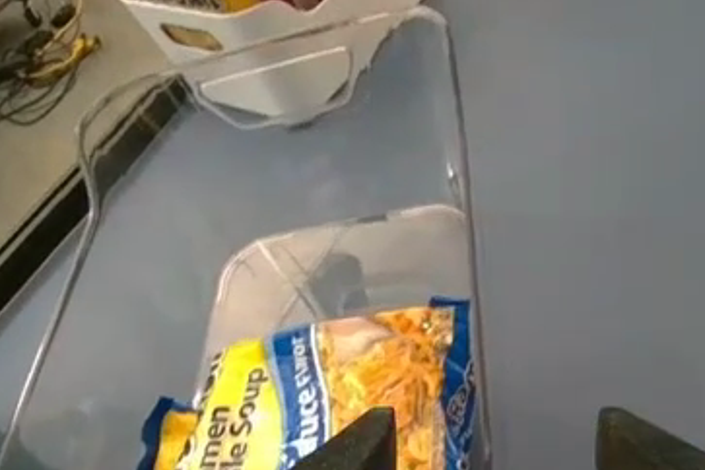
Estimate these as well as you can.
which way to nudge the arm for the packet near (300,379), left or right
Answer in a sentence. To reach the packet near (300,379), the hand has to go left.
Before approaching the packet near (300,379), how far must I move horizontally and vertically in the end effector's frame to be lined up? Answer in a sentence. Aligning the claw with the packet near (300,379) in the gripper's frame takes 60 mm left and 39 mm down.
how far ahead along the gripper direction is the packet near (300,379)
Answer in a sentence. In the pointing direction, the distance still to close between the jaws and the packet near (300,379) is 106 mm.
